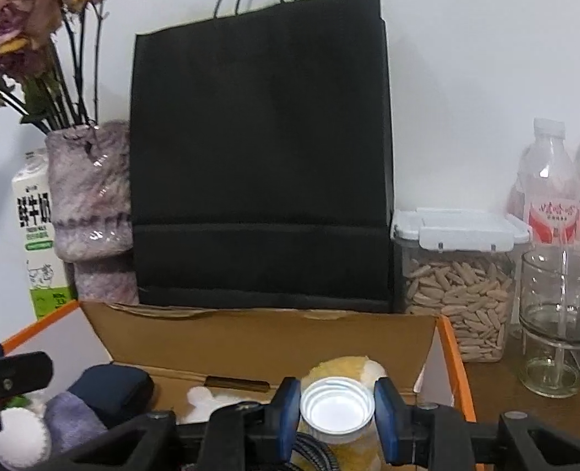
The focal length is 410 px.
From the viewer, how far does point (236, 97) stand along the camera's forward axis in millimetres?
345

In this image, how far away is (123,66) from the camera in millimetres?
482

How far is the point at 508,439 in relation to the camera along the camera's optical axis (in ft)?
0.23

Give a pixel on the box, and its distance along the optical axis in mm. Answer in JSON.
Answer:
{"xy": [260, 334], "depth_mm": 307}

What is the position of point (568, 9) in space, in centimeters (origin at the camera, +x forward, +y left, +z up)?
(31.9, -28.5, 26.2)

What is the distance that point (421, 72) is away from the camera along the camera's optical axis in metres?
0.39

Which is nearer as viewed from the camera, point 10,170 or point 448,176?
point 448,176

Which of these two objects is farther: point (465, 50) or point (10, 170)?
point (10, 170)

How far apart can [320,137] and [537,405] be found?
0.27m

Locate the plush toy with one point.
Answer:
(342,367)

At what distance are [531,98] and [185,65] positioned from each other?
34.4 centimetres

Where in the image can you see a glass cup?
(563,317)

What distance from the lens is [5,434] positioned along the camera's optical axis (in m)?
0.17

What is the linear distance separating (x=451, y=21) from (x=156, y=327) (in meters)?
0.41

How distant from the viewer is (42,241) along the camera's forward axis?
18.34 inches

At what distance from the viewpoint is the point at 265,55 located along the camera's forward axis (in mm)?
329

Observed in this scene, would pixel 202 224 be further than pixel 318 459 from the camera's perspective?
Yes

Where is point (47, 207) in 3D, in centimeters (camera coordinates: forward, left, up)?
(45.7, 30.9, 4.5)

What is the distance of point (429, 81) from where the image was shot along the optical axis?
0.39m

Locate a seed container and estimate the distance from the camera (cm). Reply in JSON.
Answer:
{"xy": [458, 279], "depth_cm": 31.2}

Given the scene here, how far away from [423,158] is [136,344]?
335mm
